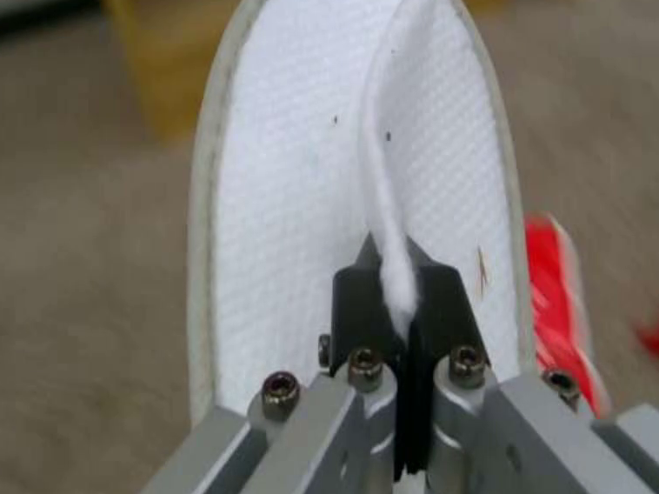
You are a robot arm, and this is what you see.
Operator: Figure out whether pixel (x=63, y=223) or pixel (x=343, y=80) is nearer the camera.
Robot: pixel (x=343, y=80)
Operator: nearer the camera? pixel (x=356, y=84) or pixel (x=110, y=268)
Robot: pixel (x=356, y=84)
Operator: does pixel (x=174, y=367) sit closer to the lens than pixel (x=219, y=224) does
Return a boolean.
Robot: False
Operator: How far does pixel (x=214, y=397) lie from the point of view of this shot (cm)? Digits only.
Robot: 13.3
